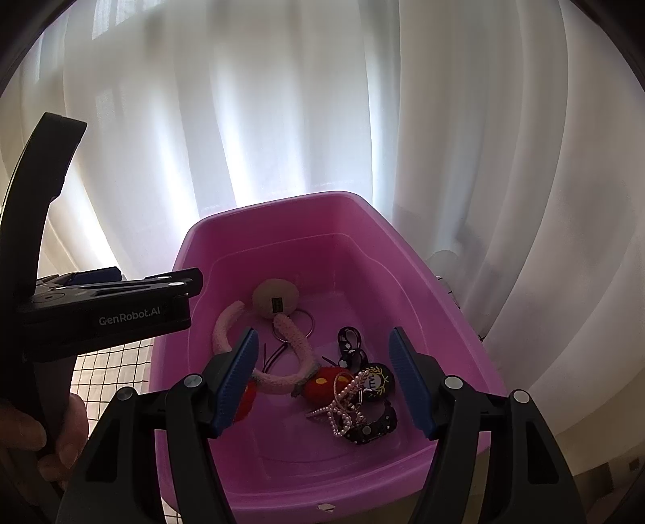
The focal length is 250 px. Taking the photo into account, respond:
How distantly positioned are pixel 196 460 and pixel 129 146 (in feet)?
1.165

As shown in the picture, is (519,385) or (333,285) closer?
(519,385)

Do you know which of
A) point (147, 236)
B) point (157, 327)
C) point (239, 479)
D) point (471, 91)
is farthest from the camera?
point (147, 236)

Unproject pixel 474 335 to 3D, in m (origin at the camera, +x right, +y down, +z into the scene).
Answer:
(0.121, 0.048, 0.169)

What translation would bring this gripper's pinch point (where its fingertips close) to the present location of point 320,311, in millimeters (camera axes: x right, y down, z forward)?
(-7, 28, 304)

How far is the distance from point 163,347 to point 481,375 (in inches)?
9.97

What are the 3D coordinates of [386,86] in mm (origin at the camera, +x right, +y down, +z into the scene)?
(96, -289, 292)

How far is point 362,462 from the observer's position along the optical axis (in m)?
0.246

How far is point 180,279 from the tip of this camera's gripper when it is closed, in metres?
0.093

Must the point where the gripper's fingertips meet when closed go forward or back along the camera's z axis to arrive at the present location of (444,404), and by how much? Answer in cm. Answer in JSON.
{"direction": "back", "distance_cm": 6.1}

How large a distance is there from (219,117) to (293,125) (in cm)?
10.7

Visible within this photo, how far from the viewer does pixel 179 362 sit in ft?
0.604

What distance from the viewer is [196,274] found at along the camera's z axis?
14.9cm

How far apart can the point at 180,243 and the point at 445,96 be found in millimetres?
447

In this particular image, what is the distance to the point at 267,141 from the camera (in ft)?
1.038

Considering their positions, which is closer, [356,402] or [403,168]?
[356,402]

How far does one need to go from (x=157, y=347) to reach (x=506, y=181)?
443mm

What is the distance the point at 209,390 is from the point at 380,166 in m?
0.382

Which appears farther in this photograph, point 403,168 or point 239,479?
point 403,168

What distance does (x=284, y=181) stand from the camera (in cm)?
36.6

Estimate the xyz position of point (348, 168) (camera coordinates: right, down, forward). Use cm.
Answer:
(3.7, -15.8, 34.6)

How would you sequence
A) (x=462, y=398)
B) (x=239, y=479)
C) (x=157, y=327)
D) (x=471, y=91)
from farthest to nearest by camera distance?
1. (x=471, y=91)
2. (x=239, y=479)
3. (x=157, y=327)
4. (x=462, y=398)

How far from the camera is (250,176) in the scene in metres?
0.343

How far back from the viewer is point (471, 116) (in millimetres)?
249

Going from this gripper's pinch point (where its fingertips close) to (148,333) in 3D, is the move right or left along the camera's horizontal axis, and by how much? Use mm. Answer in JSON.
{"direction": "left", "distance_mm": 76}

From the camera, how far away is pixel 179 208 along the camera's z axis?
0.343m

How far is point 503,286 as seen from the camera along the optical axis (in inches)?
10.98
